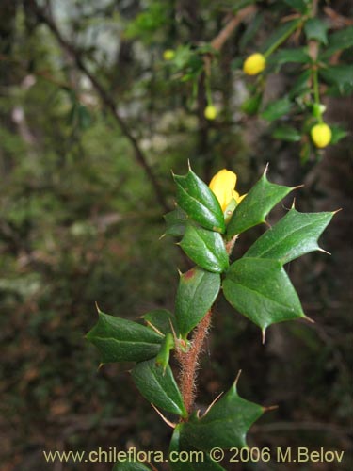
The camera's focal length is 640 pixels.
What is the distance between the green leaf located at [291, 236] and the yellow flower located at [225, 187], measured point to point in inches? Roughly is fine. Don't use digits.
One inch
